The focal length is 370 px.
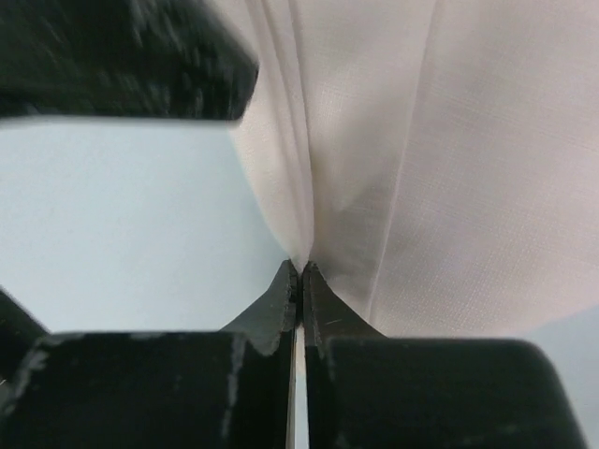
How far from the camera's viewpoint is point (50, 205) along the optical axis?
15.8 centimetres

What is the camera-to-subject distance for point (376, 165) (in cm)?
13.8

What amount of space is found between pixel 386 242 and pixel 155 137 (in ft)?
0.330

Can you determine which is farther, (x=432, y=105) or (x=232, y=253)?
(x=232, y=253)

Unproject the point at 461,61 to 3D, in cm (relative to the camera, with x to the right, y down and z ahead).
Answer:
(5.4, -5.7, 12.5)

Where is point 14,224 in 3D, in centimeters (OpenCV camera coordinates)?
(-13.0, -0.1, 16.2)

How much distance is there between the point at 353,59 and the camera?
0.129 meters

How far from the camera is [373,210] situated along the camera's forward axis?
0.470 feet

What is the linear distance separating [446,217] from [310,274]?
5.9 centimetres

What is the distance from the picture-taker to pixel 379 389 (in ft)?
0.104

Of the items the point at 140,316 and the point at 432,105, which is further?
the point at 140,316

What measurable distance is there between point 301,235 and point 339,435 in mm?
117

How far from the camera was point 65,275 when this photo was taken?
0.167m

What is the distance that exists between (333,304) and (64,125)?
0.132 m

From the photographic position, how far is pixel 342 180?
0.142m

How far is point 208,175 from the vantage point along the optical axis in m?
0.147

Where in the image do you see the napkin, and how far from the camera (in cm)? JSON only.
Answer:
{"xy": [440, 159], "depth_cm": 13.5}

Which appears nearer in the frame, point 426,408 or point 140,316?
point 426,408
